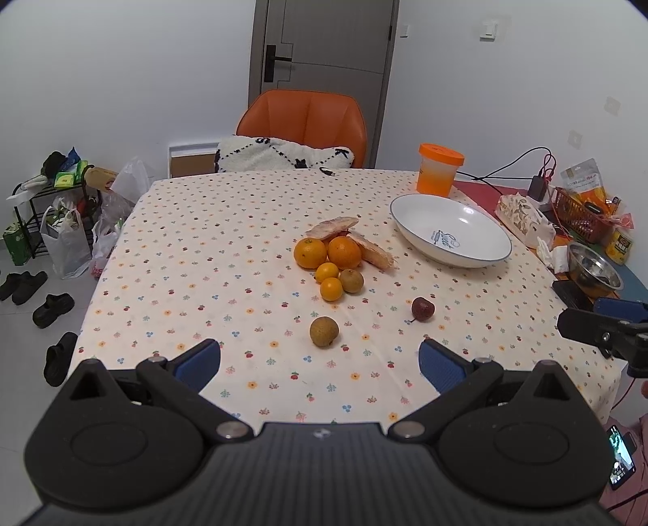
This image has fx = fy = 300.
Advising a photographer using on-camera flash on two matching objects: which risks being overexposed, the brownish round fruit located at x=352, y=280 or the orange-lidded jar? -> the brownish round fruit
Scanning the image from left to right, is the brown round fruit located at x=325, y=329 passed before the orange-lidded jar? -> yes
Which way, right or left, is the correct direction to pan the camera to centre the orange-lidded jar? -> right
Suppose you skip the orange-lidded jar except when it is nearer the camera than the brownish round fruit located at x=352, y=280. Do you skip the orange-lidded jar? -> yes
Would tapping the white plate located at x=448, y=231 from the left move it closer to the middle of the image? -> no
